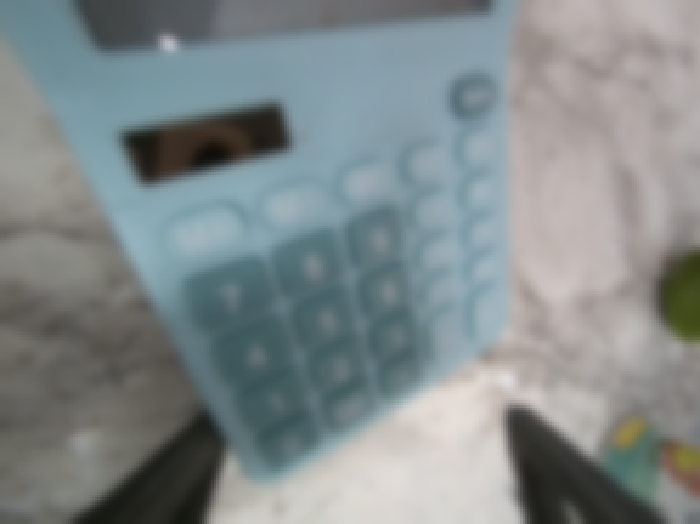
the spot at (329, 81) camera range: 65 mm.
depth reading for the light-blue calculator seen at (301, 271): 71 mm.
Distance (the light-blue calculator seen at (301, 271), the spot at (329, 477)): 93 mm.
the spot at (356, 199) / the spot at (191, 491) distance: 86 mm.
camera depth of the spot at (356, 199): 72 mm.
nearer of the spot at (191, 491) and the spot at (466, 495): The spot at (191, 491).
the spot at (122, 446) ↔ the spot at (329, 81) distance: 109 mm.
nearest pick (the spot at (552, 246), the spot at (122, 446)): The spot at (122, 446).
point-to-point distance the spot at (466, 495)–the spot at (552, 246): 133 mm.
